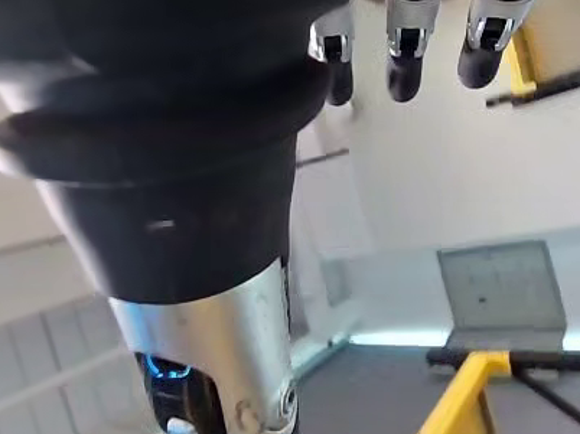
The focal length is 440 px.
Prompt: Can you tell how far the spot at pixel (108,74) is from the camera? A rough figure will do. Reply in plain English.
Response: I'd say 0.04 m.

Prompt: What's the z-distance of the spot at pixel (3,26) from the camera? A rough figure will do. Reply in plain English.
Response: About 0.04 m from the camera.

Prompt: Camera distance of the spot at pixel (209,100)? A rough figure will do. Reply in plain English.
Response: The camera is 0.04 m from the spot at pixel (209,100).

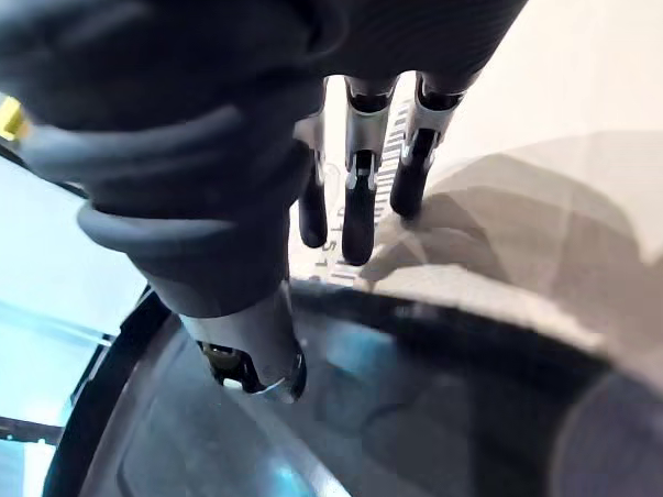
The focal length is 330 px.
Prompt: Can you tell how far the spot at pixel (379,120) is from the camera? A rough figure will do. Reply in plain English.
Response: I'd say 0.12 m.

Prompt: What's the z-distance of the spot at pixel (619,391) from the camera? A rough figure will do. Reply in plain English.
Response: About 0.10 m from the camera.

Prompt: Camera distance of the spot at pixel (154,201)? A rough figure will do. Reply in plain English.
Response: The camera is 0.05 m from the spot at pixel (154,201).

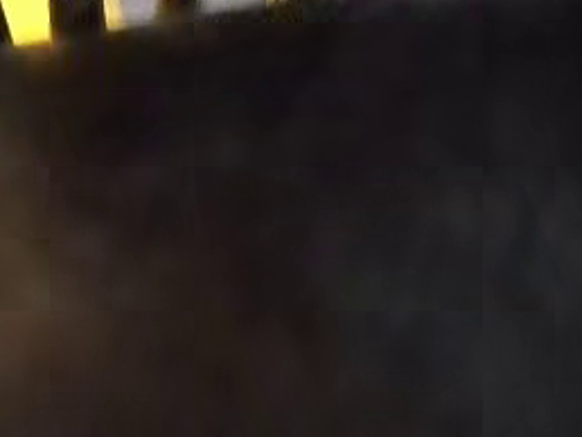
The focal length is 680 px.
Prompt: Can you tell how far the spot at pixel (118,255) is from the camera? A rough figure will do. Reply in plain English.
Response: I'd say 0.06 m.

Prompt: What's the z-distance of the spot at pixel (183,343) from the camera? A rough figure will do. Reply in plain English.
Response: About 0.06 m from the camera.

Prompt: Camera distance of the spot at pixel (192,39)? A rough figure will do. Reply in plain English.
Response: The camera is 0.07 m from the spot at pixel (192,39).

